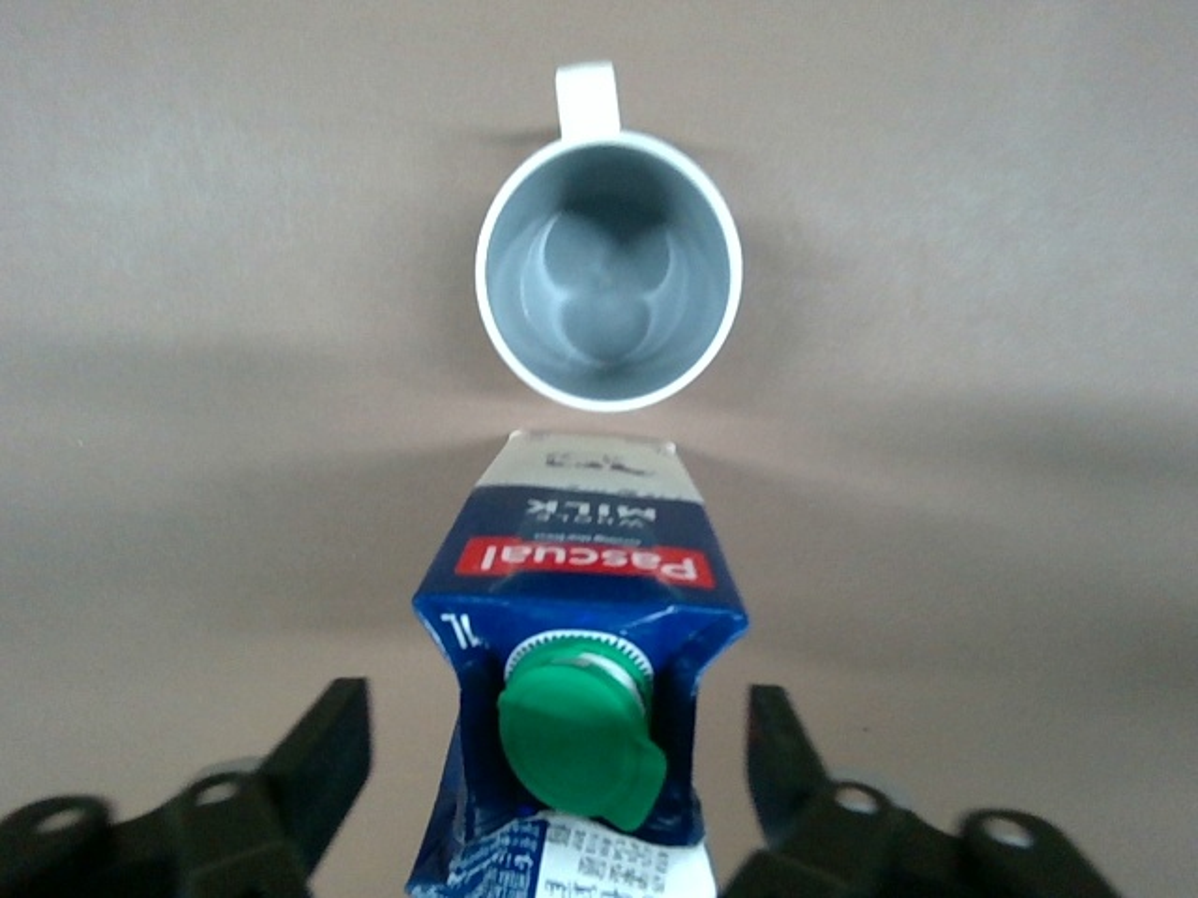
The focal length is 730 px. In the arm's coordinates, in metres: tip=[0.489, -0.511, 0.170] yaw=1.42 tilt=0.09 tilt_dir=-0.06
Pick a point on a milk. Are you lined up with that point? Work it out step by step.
Milk: pixel (577, 646)
Where the gripper would land: (559, 731)
Gap right in the image ≈ 0.005 m
Gap up in the image ≈ 0.029 m
Image right, in the arm's axes = (cos(yaw), sin(yaw)) = (cos(1.42), sin(1.42)) = (0.150, 0.989)
Image up, in the arm's axes = (-sin(yaw), cos(yaw)) = (-0.989, 0.150)
Move = gap right * image right + gap up * image up = 0.005 * (0.150, 0.989) + 0.029 * (-0.989, 0.150) = (-0.028, 0.009) m
New position = tip + move = (0.489, -0.511) + (-0.028, 0.009) = (0.461, -0.502) m
Length of the move = sqrt((-0.028)^2 + 0.009^2) = 0.029 m
Lined up (within 0.02 m)? 0.029 >= 0.02, so no
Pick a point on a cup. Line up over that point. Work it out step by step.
Cup: pixel (609, 268)
Where the gripper would land: (559, 731)
Gap right in the image ≈ 0.016 m
Gap up in the image ≈ 0.114 m
Image right, in the arm's axes = (cos(yaw), sin(yaw)) = (cos(1.42), sin(1.42)) = (0.150, 0.989)
Image up, in the arm's axes = (-sin(yaw), cos(yaw)) = (-0.989, 0.150)
Move = gap right * image right + gap up * image up = 0.016 * (0.150, 0.989) + 0.114 * (-0.989, 0.150) = (-0.110, 0.033) m
New position = tip + move = (0.489, -0.511) + (-0.110, 0.033) = (0.379, -0.478) m
Length of the move = sqrt((-0.110)^2 + 0.033^2) = 0.115 m
Lined up already (within 0.02 m)? 0.115 >= 0.02, so no
